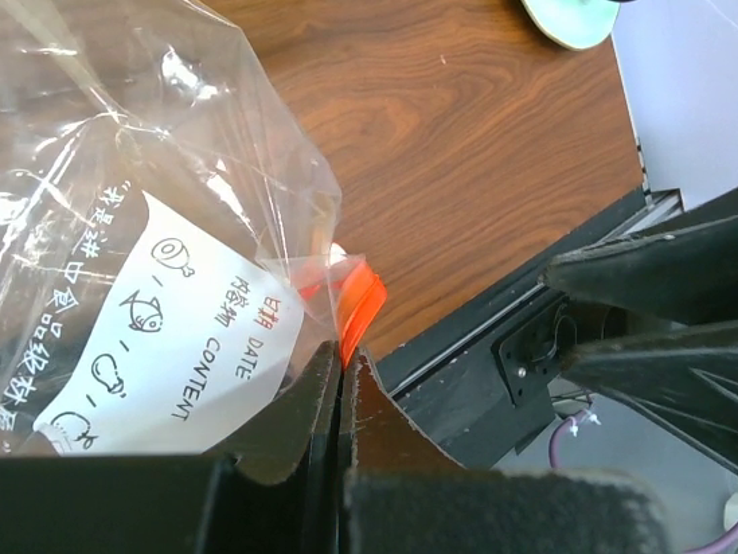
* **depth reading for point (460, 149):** 46.5cm.
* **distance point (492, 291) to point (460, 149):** 13.3cm.
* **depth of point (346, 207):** 39.8cm.
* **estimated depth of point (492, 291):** 49.0cm.
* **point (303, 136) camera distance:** 37.5cm.
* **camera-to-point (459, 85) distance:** 46.2cm.
